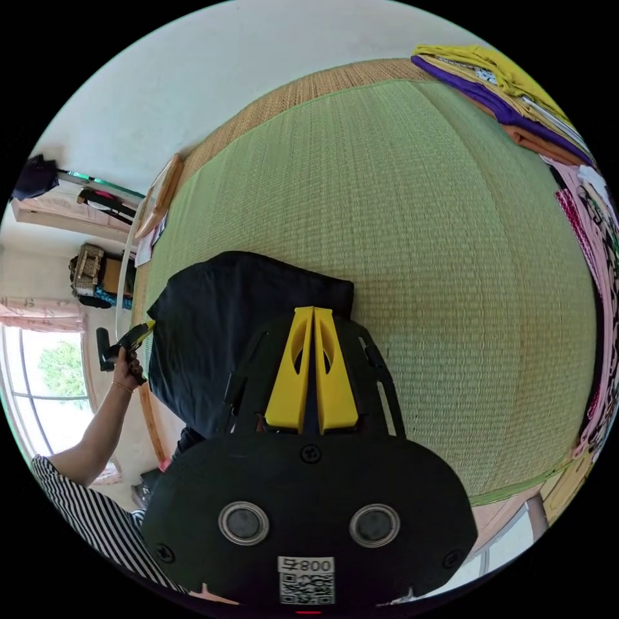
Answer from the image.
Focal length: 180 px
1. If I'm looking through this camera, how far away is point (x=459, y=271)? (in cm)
15.4 centimeters
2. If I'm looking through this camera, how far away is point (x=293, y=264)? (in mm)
249 millimeters
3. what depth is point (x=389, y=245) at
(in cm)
19.1 centimeters
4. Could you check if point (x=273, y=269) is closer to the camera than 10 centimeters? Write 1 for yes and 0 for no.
0
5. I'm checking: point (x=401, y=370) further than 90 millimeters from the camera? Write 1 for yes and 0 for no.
1
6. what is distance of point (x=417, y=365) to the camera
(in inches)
6.6 inches
